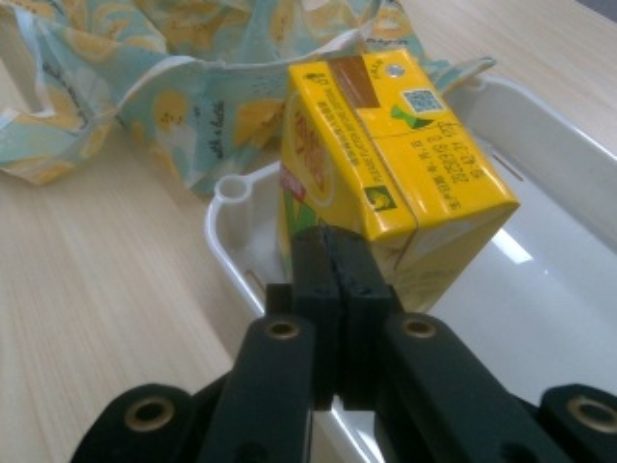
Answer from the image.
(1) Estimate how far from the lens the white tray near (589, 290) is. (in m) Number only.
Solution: 0.228
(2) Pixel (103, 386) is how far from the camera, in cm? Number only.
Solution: 16.9
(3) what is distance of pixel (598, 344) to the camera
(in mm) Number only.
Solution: 212
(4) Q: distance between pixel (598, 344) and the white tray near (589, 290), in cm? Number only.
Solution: 3.0
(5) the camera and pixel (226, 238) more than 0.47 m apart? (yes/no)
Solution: no
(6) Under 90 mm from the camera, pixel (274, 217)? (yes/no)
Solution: no
